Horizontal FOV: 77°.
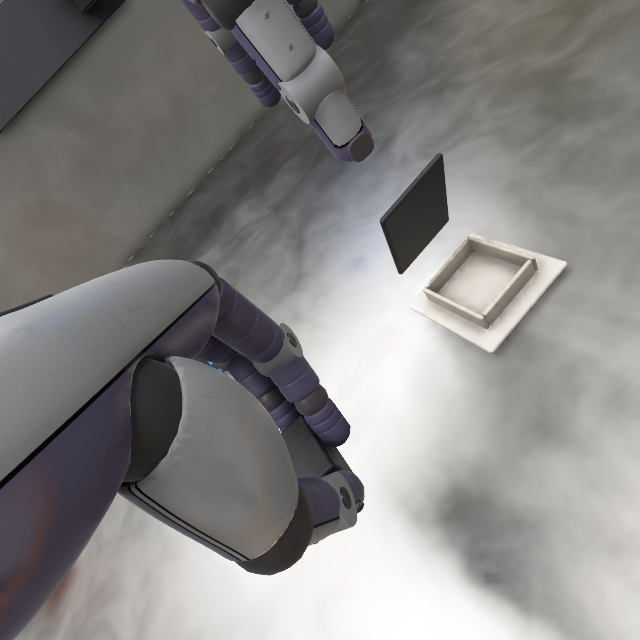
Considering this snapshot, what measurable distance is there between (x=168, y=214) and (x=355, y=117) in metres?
0.61

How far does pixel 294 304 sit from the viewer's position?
0.37m

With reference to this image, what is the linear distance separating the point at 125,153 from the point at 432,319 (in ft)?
1.87

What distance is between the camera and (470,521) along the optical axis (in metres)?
0.20

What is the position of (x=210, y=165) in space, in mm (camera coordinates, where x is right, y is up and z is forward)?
(-187, 264, 690)

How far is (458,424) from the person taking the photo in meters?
0.23

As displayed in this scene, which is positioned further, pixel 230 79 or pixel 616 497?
pixel 230 79

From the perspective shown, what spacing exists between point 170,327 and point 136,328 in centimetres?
1.1

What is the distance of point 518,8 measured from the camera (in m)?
0.42

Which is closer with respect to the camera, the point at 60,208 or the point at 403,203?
the point at 403,203

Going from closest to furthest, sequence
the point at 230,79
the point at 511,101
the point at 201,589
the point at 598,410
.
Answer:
1. the point at 598,410
2. the point at 201,589
3. the point at 511,101
4. the point at 230,79

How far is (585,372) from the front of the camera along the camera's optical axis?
0.21m

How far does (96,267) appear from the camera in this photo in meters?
0.66

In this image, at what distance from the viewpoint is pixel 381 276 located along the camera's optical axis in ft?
1.07

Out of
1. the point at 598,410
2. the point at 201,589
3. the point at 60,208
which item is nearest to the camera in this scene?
the point at 598,410

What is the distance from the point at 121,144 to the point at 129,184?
0.191 ft

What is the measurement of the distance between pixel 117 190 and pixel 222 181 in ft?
0.54

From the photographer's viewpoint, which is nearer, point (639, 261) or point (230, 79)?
point (639, 261)

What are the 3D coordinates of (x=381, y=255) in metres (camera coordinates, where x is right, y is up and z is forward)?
(0.052, 0.054, 0.339)

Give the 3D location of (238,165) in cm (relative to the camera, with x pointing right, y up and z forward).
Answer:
(-12.8, 24.3, 63.5)

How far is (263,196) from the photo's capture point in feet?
1.73

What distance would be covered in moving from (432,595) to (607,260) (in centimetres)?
20.3

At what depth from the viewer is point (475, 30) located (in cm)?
44.8
